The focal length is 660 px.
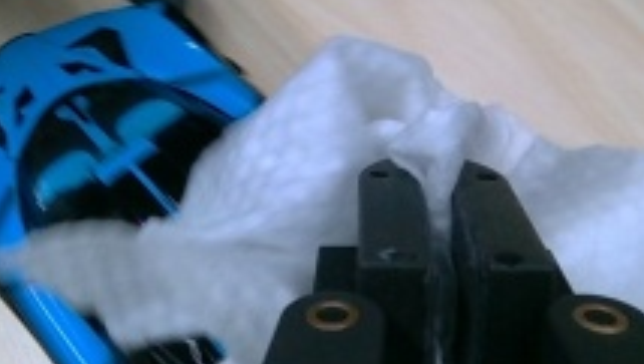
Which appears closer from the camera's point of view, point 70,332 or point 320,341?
point 320,341

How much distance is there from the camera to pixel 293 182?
9.2cm

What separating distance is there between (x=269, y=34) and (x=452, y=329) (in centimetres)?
11.7

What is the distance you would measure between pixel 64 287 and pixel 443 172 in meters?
0.060

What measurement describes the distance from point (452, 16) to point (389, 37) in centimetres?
1.9

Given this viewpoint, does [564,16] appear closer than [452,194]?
No

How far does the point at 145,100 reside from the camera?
14.1cm

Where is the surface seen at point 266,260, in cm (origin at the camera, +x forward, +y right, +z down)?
(9.3, -0.8, 1.1)

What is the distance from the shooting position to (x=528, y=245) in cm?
7.2

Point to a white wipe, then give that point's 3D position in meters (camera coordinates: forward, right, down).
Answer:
(326, 175), at (0.091, 0.001, -0.001)

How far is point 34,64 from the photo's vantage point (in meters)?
0.152

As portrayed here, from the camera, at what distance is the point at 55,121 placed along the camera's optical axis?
0.141m

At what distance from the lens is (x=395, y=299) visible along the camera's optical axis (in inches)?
2.77

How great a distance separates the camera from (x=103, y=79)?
146mm

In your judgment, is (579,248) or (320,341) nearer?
(320,341)

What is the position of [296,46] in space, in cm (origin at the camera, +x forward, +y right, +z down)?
(17.5, -0.7, -3.6)

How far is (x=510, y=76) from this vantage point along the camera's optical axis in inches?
6.57
